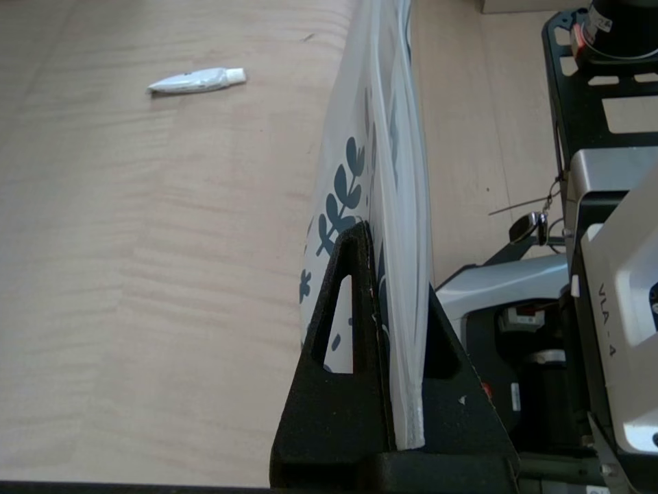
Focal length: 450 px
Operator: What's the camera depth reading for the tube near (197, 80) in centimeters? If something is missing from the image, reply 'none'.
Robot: 33 cm
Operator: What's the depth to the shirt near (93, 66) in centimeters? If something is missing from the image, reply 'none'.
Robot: none
